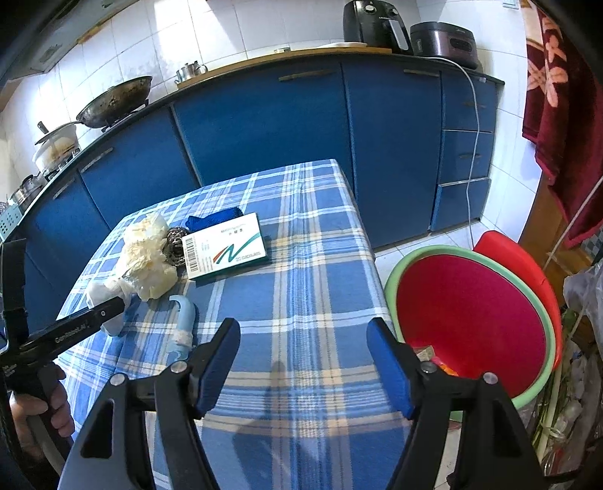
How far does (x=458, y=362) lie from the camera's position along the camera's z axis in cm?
34.3

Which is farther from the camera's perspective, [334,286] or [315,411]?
[334,286]

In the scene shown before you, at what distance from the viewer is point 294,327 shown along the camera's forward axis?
0.599 ft

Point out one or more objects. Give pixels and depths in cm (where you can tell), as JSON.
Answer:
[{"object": "blue cloth", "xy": [215, 219], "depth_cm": 25.6}, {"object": "steel scourer", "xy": [175, 241], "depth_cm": 24.3}, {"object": "dark red towel", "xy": [554, 91]}, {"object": "red stool", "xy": [516, 256]}, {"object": "plastic bag", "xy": [584, 294]}, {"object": "white capsule box", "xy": [226, 251], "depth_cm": 23.0}]

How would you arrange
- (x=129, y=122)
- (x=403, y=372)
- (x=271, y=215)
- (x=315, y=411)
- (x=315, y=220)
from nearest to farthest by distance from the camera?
1. (x=403, y=372)
2. (x=315, y=411)
3. (x=315, y=220)
4. (x=271, y=215)
5. (x=129, y=122)

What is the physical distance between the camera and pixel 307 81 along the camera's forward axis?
477mm

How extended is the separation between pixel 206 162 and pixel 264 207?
0.381 m

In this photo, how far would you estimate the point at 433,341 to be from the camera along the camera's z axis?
37.8 centimetres

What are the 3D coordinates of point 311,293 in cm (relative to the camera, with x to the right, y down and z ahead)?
(0.8, 2.8, 20.3)

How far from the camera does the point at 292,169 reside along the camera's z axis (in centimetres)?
41.1

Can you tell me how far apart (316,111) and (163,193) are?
1.666ft

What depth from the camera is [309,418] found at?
0.421ft

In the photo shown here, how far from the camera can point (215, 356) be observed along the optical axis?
83mm

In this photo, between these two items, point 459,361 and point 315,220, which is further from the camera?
point 459,361

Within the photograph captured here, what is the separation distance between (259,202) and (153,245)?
177 millimetres

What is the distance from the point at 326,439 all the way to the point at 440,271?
0.288 meters

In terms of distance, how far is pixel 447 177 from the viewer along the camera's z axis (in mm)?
782

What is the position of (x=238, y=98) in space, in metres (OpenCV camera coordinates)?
(-0.165, -0.419, 0.472)
